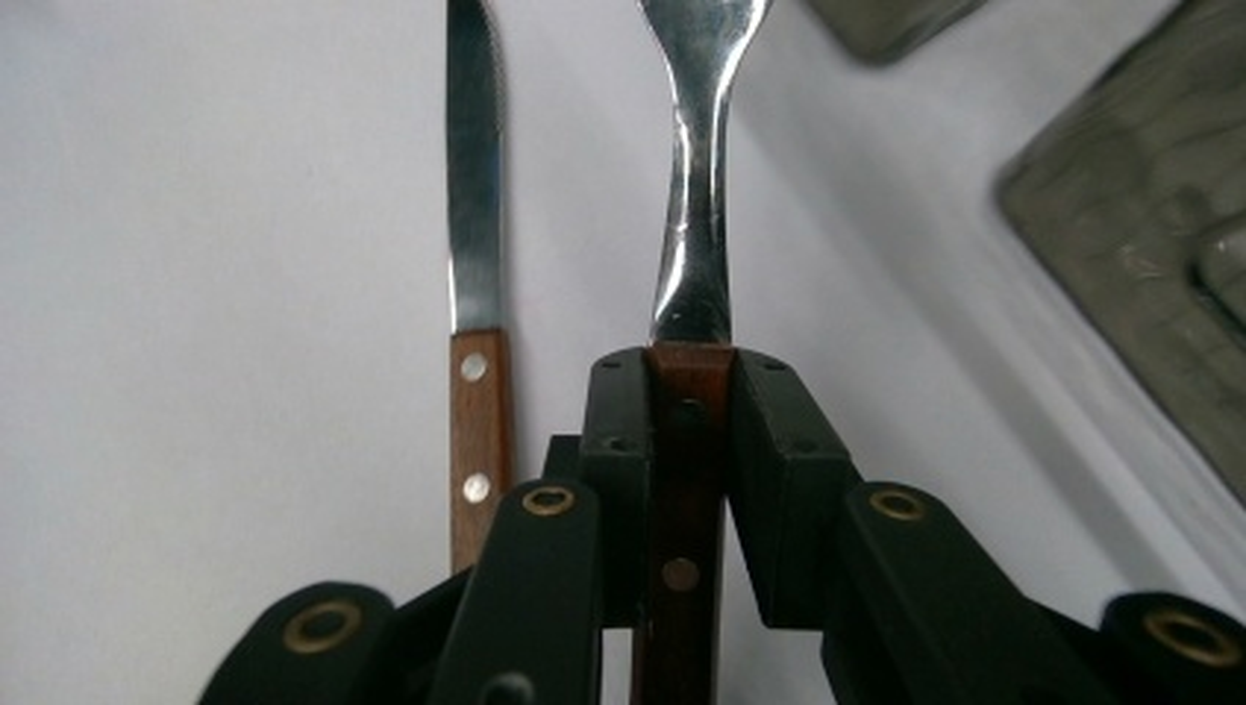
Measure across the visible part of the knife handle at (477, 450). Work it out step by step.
Actual size ≈ 1.3 cm
Edges: (451, 450), (509, 450)
Size in the image = 509 - 451 = 58 px
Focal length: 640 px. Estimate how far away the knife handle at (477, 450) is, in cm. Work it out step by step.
Distance from the camera = focal length × actual size / size in the image = 640 × 1.3 / 58 = 14.3 cm
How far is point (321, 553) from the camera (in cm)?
15.2
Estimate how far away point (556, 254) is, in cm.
15.8
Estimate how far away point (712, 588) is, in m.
0.092
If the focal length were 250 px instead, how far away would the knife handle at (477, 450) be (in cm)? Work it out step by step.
Distance from the camera = focal length × actual size / size in the image = 250 × 1.3 / 58 = 5.6 cm
